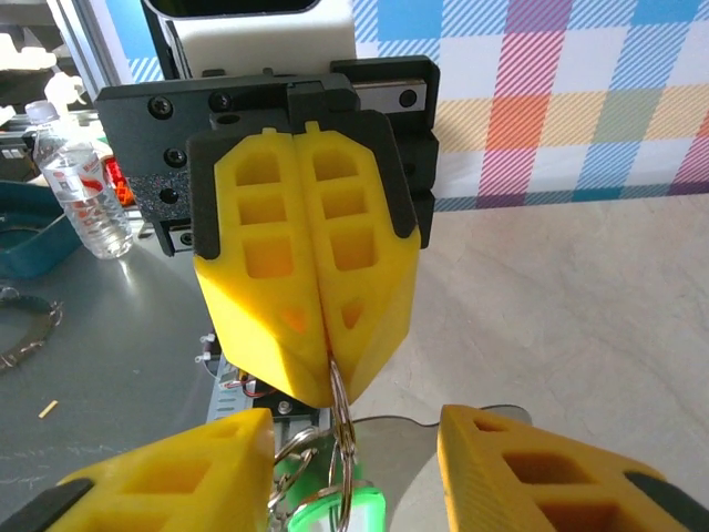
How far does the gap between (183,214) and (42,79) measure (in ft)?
3.712

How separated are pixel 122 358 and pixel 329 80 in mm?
501

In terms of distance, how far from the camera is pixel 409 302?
0.333 ft

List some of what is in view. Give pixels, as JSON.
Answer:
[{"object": "keyring", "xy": [341, 413]}, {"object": "water bottle", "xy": [78, 183]}]

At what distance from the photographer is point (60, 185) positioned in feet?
1.903

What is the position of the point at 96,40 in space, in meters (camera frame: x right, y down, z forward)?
(-0.335, -0.301, 0.572)

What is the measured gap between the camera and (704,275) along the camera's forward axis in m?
0.574

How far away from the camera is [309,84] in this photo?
125 mm

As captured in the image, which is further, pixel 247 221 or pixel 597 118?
pixel 597 118

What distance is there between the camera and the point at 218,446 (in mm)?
74

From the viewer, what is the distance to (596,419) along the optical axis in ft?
1.417

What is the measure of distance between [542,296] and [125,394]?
51.5 centimetres

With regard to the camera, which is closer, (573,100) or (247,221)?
(247,221)

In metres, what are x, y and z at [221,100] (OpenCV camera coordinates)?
(-0.037, -0.048, 0.125)

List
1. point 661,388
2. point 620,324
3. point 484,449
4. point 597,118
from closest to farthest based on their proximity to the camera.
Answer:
point 484,449, point 661,388, point 620,324, point 597,118

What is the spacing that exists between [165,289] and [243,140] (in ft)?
1.809

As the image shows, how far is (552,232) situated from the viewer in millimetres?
661

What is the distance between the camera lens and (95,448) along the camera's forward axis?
435mm
